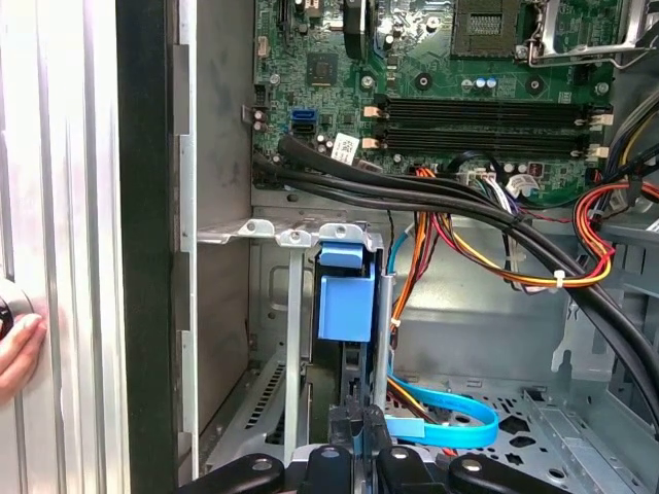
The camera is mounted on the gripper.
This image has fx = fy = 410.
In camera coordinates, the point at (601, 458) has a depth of 248 millimetres.
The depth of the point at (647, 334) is 292 millimetres.
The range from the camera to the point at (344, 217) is 311 millimetres.
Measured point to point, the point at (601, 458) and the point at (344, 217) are 228 millimetres apart.
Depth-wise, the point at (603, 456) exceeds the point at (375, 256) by 73 millimetres.
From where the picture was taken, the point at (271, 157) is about 299 millimetres away.
